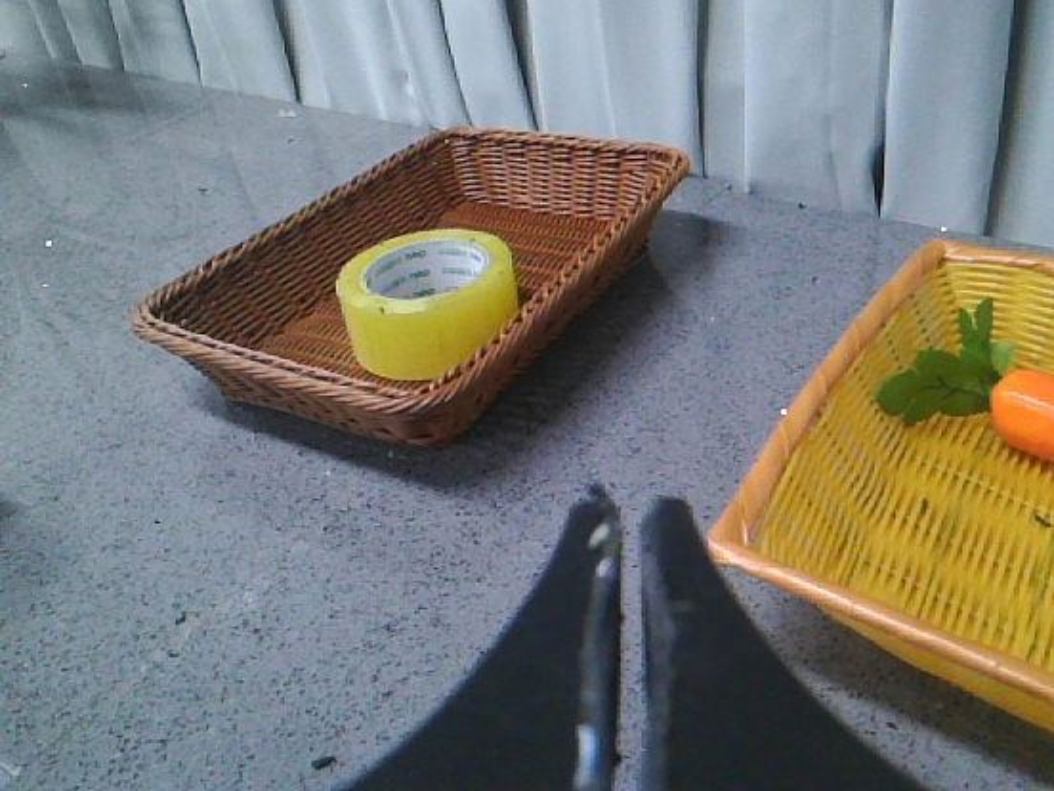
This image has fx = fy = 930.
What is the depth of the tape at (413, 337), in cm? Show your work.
Actual span: about 10.6 cm
Opposite edges: (346, 326), (513, 280)
Span in the image = sqrt((513 - 346)^2 + (326 - 280)^2) = 173 px
Depth = focal length * actual span / span in the image = 930 * 10.6 / 173 = 57.0 cm
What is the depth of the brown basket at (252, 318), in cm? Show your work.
Actual span: about 35.0 cm
Opposite edges: (238, 401), (676, 151)
Span in the image = sqrt((676 - 238)^2 + (401 - 151)^2) = 504 px
Depth = focal length * actual span / span in the image = 930 * 35.0 / 504 = 64.6 cm
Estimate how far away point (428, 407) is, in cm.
48.4
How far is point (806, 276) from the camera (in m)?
0.662
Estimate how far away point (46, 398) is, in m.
0.623
